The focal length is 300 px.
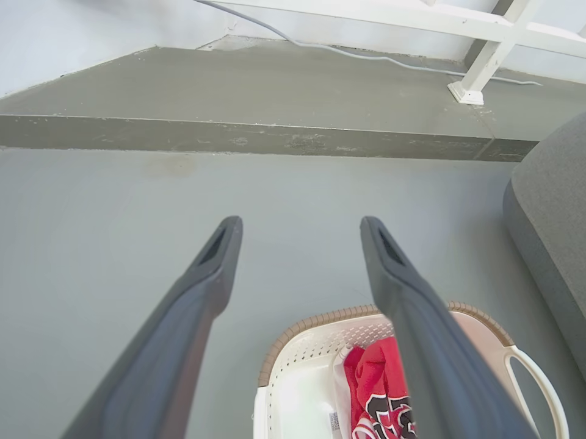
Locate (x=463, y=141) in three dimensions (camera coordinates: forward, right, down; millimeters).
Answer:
(639, 374, -172)

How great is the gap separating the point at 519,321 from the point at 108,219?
0.707 metres

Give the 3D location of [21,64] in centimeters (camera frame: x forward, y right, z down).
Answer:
(46.0, -45.9, -26.2)

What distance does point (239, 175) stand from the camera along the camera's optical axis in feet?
1.848

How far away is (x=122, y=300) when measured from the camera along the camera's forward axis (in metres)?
0.413

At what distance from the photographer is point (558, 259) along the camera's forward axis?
1.428 feet

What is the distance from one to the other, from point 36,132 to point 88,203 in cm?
16.5

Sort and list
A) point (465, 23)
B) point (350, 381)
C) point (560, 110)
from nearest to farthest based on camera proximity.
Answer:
point (350, 381) → point (465, 23) → point (560, 110)

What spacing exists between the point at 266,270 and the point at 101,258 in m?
0.250

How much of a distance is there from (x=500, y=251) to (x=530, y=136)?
0.319 metres

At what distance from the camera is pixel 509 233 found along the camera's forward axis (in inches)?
23.32

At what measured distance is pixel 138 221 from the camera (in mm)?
480

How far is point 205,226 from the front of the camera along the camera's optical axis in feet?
1.626

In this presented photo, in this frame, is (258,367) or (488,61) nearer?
(258,367)

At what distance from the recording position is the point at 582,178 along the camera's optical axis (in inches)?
15.77

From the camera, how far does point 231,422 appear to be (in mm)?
362

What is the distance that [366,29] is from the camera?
736 millimetres

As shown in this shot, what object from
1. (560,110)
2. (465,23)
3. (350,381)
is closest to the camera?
(350,381)

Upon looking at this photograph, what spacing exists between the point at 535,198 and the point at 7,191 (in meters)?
0.873

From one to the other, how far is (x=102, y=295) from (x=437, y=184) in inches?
25.70

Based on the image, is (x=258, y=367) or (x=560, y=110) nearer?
(x=258, y=367)

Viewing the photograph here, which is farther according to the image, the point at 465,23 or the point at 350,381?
the point at 465,23

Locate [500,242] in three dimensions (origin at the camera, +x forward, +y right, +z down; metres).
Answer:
(0.577, 0.409, 0.046)
